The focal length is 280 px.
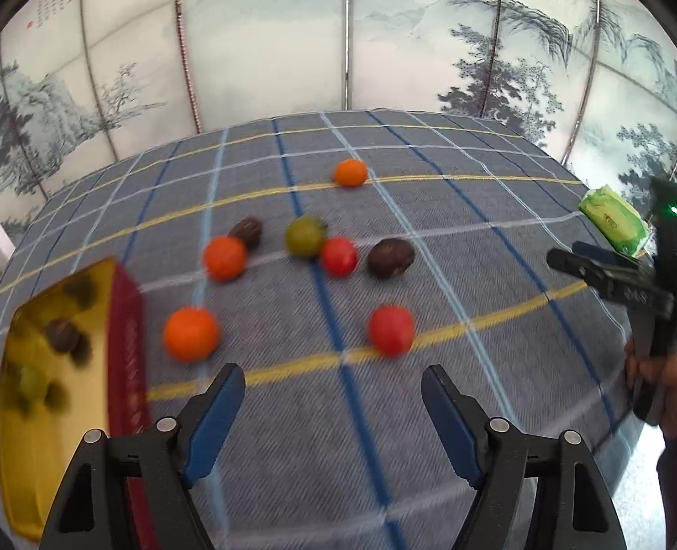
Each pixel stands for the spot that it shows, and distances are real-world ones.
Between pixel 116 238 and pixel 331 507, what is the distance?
367 mm

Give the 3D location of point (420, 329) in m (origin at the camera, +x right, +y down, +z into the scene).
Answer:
(0.061, 0.040, 0.200)

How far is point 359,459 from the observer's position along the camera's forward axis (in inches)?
5.47

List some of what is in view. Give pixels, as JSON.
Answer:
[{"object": "tin", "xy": [34, 393]}]

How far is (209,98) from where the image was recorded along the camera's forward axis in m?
0.683

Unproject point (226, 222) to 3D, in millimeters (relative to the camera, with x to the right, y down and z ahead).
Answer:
(-121, -58, 283)

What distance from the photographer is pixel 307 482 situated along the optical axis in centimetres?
12.9

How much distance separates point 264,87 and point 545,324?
2.996 feet

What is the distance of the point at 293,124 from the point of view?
0.494m

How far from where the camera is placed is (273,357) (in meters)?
0.184

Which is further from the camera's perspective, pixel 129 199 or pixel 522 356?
pixel 129 199

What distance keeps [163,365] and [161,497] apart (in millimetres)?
165

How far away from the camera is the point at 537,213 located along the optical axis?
31.8 centimetres

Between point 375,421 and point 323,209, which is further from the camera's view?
point 323,209

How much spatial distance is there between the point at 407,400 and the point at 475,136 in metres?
0.577

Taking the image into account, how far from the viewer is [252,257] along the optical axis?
247mm

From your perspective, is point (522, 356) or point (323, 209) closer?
point (522, 356)

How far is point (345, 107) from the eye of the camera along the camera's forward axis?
0.829 m
